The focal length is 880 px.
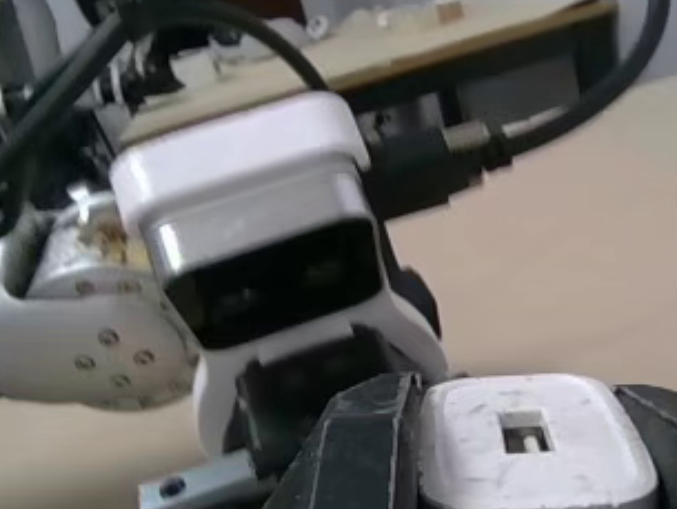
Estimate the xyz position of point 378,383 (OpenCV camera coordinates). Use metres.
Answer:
(0.004, 0.013, 0.090)

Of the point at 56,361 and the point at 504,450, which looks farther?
the point at 56,361

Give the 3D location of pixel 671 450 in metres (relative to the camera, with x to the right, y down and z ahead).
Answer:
(0.030, 0.018, 0.075)

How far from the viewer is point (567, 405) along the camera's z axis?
0.086 meters

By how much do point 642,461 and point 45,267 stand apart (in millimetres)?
227

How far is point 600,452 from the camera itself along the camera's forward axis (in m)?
0.078

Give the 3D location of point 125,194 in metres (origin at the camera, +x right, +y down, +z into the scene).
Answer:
(-0.039, -0.011, 0.170)

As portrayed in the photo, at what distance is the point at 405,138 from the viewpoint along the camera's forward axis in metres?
0.201

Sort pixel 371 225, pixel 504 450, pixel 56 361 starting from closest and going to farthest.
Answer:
pixel 504 450 < pixel 371 225 < pixel 56 361

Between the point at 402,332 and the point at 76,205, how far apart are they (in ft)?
0.416

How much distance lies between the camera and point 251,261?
0.166m

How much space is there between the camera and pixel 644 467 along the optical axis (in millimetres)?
75

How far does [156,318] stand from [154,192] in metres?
0.113

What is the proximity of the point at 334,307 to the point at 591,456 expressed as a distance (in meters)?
0.120

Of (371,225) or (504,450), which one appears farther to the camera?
(371,225)

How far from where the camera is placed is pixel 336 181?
0.166m

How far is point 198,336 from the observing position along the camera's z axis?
0.609 feet

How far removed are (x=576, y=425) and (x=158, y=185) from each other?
104 mm

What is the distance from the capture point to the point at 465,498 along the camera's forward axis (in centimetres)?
7.3

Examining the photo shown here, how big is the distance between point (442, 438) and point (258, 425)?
11.7 cm

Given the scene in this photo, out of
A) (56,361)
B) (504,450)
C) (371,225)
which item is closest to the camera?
(504,450)

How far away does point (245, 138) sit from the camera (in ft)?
0.550
